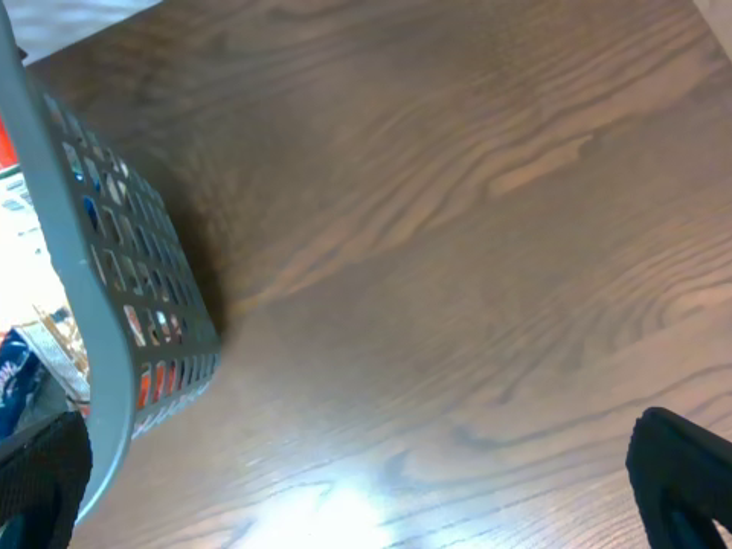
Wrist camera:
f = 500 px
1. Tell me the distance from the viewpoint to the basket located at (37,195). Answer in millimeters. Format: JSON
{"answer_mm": 218}
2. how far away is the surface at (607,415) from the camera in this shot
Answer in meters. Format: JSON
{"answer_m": 0.457}
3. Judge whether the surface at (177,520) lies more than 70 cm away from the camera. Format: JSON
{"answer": false}
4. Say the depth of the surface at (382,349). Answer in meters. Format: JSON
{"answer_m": 0.477}
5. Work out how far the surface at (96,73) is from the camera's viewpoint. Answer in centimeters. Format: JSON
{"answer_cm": 53.0}
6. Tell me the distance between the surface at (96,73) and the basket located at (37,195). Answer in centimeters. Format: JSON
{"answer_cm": 39.0}
